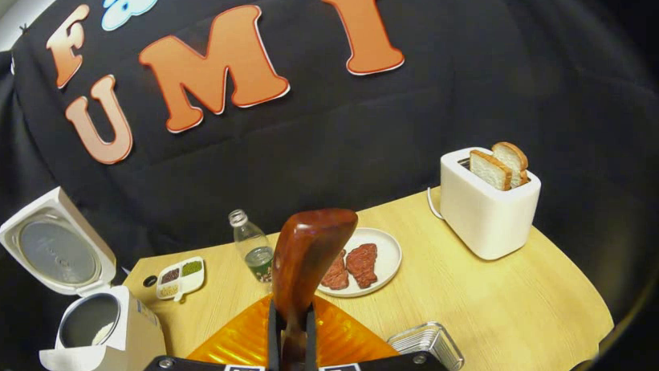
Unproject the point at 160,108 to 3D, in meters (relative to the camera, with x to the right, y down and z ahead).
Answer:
(-0.466, -0.249, 0.579)

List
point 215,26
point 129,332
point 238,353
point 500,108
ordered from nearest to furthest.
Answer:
point 238,353 → point 129,332 → point 215,26 → point 500,108

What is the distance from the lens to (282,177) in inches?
28.55

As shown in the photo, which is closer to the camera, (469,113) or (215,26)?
(215,26)

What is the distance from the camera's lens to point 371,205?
2.597 ft

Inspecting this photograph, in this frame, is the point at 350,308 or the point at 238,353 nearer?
the point at 238,353

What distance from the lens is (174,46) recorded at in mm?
490

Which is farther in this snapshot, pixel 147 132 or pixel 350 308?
pixel 147 132

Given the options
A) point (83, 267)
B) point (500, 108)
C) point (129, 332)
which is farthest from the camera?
point (500, 108)

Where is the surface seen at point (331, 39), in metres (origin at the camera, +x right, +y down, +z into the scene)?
(0.021, -0.425, 0.569)

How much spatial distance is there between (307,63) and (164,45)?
39.4 cm

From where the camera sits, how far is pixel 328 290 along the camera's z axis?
461 millimetres

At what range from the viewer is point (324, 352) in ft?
0.264

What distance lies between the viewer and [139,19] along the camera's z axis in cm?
42.9

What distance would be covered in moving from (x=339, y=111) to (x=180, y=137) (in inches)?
17.92

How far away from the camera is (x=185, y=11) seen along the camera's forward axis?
1.489 ft

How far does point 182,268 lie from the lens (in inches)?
24.38

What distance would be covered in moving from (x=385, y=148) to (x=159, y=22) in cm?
76.9

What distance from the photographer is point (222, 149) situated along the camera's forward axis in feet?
2.175

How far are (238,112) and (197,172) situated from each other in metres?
0.242

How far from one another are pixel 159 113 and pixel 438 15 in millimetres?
887

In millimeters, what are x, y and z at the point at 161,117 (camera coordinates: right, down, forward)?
(-467, -222, 593)

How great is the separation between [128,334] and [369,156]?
2.407 feet
